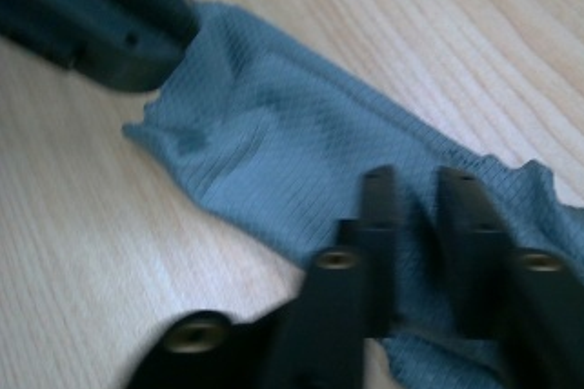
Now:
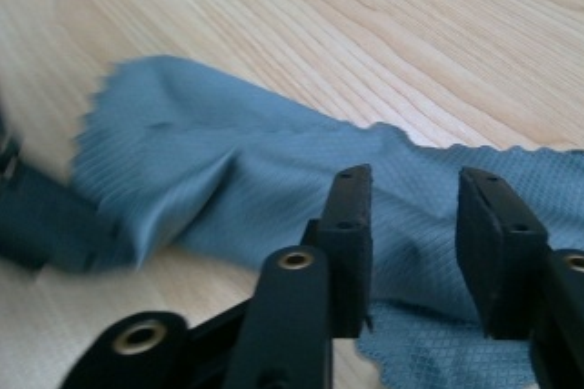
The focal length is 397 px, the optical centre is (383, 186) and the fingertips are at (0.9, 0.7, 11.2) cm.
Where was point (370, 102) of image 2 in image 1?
[482, 109]
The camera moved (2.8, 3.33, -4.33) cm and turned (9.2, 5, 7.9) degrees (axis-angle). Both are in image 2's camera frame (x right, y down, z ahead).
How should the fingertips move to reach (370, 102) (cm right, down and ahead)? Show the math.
Match in image 1: (482, 109)
Lens distortion: small
With the camera's turn undone = (482, 109) rotated by (-9.2, -5, -7.9) degrees = (438, 164)
Parallax in x = 438 − 370 = 68 px
Pixels from centre = 438 − 383 = 55 px
Depth = (focal length × move right − pixels from centre × move ahead) ÷ parallax = (397 × 2.8 − 55 × (-4.33)) ÷ 68 = (1111.6 − (-238.15)) ÷ 68 = 1349.75 ÷ 68 = 19.8 cm
Right of the camera = (x − centre x) × depth ÷ focal length = (370 − 383) × 19.8 ÷ 397 = -0.6 cm
Down from the camera = (y − centre y) × depth ÷ focal length = (102 − 186) × 19.8 ÷ 397 = -4.2 cm
From the fingertips = (right, down, depth) − fingertips = (-0.6, -4.2, 19.8) − (0.9, 0.7, 11.2) = (-1.5, -4.9, 8.6) cm
Between the fingers? no
